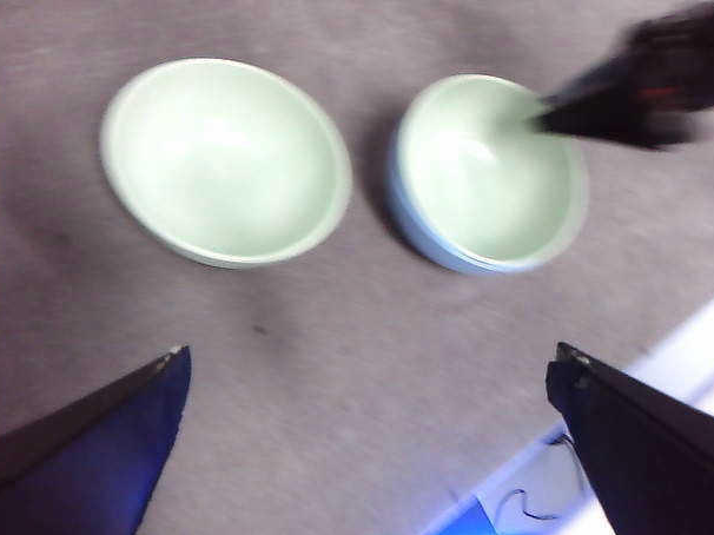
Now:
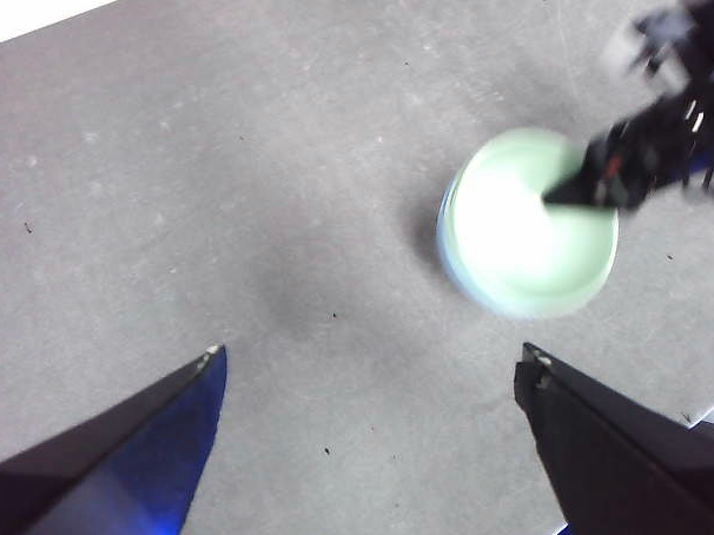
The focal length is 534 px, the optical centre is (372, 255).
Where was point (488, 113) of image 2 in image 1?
[471, 1]
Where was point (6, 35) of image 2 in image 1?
out of view
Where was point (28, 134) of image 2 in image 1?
out of view
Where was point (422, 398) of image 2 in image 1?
[381, 286]
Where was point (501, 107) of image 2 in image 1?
out of view
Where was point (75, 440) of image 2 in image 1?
on the gripper
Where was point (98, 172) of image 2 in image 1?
out of view
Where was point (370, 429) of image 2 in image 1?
[316, 311]
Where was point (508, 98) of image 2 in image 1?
out of view
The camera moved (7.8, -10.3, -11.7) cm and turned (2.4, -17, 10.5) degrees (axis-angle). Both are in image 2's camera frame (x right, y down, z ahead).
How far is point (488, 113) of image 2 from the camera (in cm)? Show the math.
Match in image 1: (471, 1)
Lens distortion: small
Corrected for the turn = (471, 1) rotated by (-2.4, 17, -10.5) degrees = (593, -24)
Shift in y = -24 - 113 = -137 px
Pixels from centre = -24 - 255 = -279 px
Depth = (focal length * move down - pixels from centre * move ahead) / shift = (534 * (-10.3) - (-279) * (-11.7)) / (-137) = (-5500.2 - 3264.3) / (-137) = -8764.5 / (-137) = 64.0 cm
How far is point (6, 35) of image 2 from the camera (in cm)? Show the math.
Match in image 1: out of view, so can't triangulate
Estimated depth ≈ 66.5 cm
